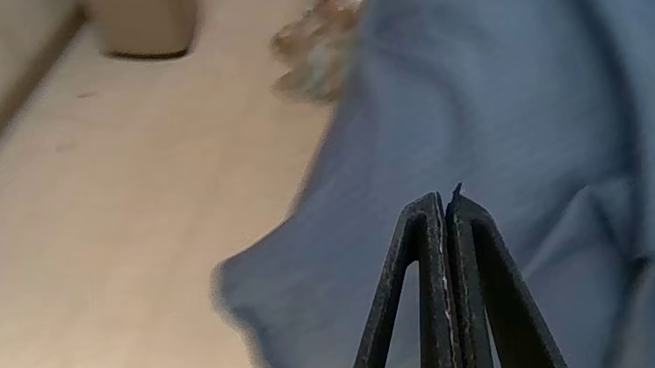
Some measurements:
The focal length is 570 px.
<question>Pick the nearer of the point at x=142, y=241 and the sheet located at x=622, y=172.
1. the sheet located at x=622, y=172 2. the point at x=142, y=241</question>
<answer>1</answer>
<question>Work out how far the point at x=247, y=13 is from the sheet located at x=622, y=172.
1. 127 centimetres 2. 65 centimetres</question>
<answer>1</answer>
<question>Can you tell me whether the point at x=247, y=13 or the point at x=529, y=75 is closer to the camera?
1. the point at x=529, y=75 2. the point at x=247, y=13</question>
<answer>1</answer>
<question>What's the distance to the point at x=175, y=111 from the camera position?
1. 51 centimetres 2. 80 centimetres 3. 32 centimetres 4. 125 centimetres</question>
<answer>4</answer>
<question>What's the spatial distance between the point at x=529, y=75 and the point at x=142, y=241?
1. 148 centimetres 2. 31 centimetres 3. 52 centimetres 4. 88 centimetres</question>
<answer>4</answer>
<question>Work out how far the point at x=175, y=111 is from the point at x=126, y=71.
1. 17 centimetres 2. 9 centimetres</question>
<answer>1</answer>
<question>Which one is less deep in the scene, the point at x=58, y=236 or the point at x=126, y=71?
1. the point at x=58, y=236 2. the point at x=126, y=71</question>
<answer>1</answer>
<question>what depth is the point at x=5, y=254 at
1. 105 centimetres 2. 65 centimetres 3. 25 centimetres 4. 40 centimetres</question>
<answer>1</answer>
